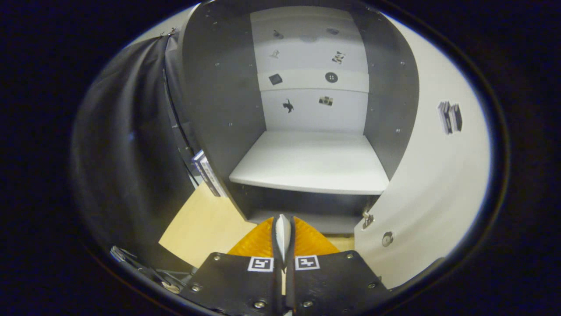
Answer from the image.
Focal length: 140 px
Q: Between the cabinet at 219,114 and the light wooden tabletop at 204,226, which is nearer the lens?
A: The cabinet is nearer the lens.
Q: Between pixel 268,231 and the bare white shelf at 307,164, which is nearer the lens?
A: Pixel 268,231 is nearer the lens.
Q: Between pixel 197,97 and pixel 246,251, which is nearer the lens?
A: Pixel 246,251 is nearer the lens.
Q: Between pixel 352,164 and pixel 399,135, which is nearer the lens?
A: Pixel 399,135 is nearer the lens.
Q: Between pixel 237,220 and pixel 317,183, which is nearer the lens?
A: Pixel 317,183 is nearer the lens.
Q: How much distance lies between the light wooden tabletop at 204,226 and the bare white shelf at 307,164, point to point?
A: Looks like 527 millimeters.
